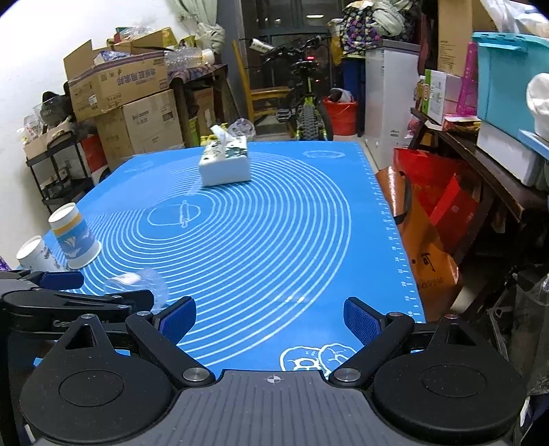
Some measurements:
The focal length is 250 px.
From the lens, the spot at [286, 304] is about twenty-five centimetres away.
Out of the spot at [216, 278] and the spot at [391, 144], closest to the camera is the spot at [216, 278].
When the spot at [66, 139] and the spot at [300, 174] are compared by camera distance, the farther is the spot at [66, 139].
